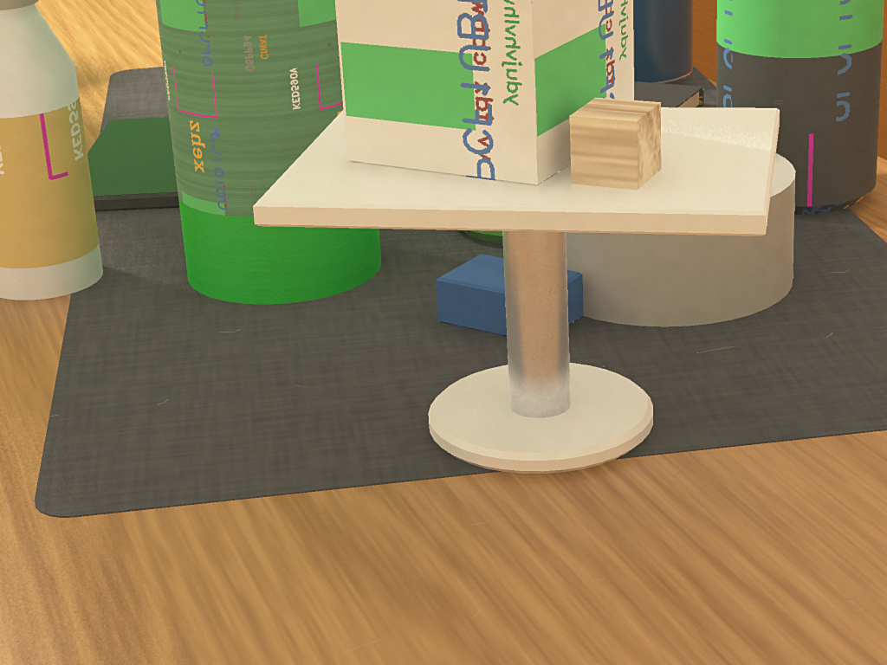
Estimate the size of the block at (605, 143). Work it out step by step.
Real size ≈ 3.0 cm
Edge pixels: (570, 143), (660, 143)
Size in pixels = 660 − 570 = 90 px
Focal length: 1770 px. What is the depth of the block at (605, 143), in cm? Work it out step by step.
Depth = focal length × real size / size in pixels = 1770 × 3.0 / 90 = 59.0 cm
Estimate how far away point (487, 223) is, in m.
0.552
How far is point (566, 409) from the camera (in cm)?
63.2
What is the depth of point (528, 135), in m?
0.561
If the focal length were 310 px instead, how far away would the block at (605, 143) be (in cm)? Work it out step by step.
Depth = focal length × real size / size in pixels = 310 × 3.0 / 90 = 10.3 cm
